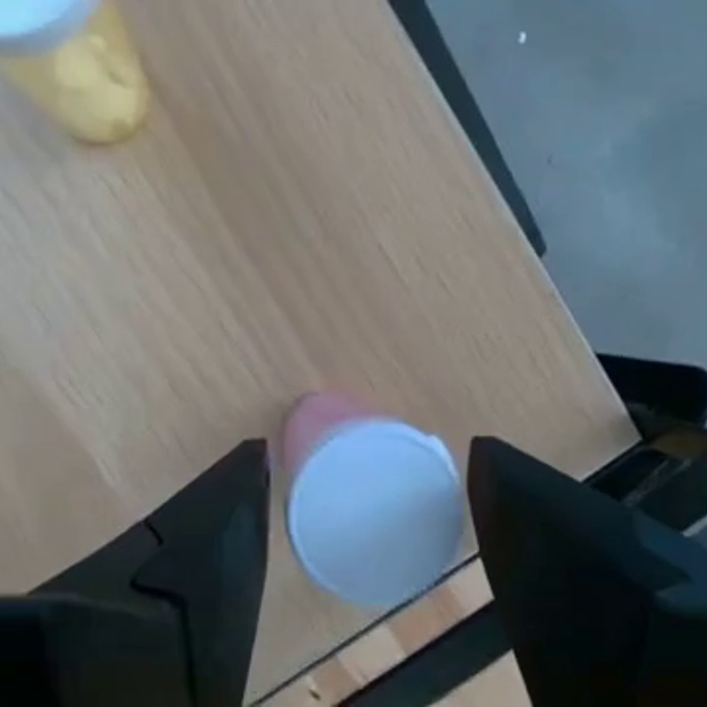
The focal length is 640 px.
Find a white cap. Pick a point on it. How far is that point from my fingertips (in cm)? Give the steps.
Where the fingertips would meet: at (379, 462), depth ≈ 10.9 cm
White cap: at (374, 493), depth ≈ 9.0 cm
Ahead = object depth - fingertip depth = 9.0 - 10.9 = -1.9 cm
Right of the fingertips ≈ -0.3 cm
Down from the fingertips ≈ 0.1 cm
Total distance = sqrt(ahead^2 + right^2 + down^2) = sqrt((-1.9)^2 + (-0.3)^2 + 0.1^2) = 1.9 cm
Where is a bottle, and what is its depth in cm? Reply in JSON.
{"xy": [55, 42], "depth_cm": 8.8}
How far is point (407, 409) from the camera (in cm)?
15.5
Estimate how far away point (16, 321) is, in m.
0.146
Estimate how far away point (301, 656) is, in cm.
15.5
